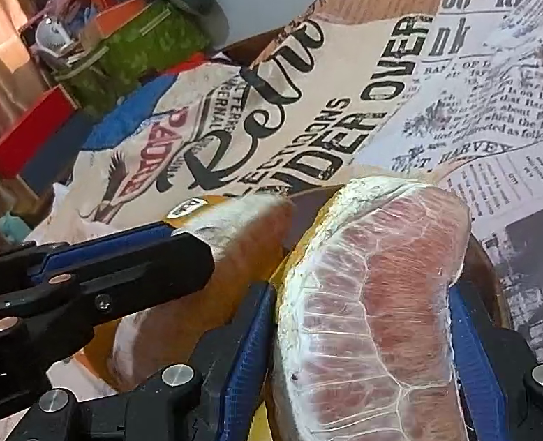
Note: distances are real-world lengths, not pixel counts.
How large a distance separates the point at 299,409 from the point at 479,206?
14.6 centimetres

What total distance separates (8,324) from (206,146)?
13.28 inches

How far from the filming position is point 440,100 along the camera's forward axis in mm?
301

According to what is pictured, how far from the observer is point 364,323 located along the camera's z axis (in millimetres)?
105

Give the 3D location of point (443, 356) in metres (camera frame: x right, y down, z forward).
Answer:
(0.043, 0.036, 0.101)

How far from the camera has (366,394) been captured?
94 millimetres

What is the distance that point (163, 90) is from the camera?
1054 millimetres

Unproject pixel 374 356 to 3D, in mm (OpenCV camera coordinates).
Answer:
(24, 34, 100)

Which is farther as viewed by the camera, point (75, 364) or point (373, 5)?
point (373, 5)

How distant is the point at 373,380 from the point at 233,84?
0.401 m

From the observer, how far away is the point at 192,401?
0.261 ft

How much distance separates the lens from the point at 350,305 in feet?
0.355

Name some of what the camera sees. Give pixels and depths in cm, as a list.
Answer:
- larger pink-fleshed pomelo segment [378,354]: 10.0 cm

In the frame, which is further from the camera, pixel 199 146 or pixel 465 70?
pixel 199 146

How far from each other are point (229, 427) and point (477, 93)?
294mm

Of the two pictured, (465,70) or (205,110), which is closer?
(465,70)

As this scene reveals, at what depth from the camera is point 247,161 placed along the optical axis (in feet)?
1.195

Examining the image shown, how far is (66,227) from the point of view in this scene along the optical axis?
0.447 meters
